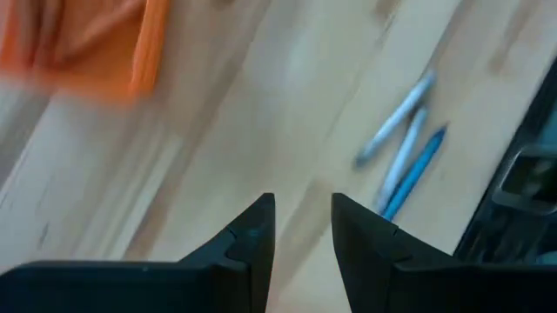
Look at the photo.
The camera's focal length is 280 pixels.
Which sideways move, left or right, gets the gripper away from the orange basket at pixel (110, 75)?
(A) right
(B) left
(A)
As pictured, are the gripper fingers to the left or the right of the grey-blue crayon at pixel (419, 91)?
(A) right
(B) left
(B)
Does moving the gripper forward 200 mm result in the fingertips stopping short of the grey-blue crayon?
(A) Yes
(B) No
(B)
